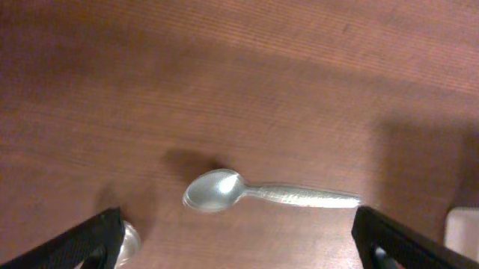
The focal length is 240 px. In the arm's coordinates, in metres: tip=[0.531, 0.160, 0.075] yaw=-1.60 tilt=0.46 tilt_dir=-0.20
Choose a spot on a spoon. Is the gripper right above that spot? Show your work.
Spoon: pixel (217, 190)
Where the gripper would land: (230, 182)
Error right in the picture ≈ -0.009 m
Error up in the picture ≈ -0.005 m
Picture right, in the arm's axes = (cos(yaw), sin(yaw)) = (cos(-1.60), sin(-1.60)) = (-0.029, -1.000)
Picture up, in the arm's axes = (-sin(yaw), cos(yaw)) = (1.000, -0.029)
Move = error right × picture right + error up × picture up = -0.009 × (-0.029, -1.000) + (-0.005) × (1.000, -0.029) = (-0.005, 0.009) m
Target = tip + move = (0.531, 0.160) + (-0.005, 0.009) = (0.526, 0.169) m
Distance to move = √((-0.005)² + 0.009²) = 0.010 m
Lined up (within 0.02 m)? 0.010 < 0.02, so yes
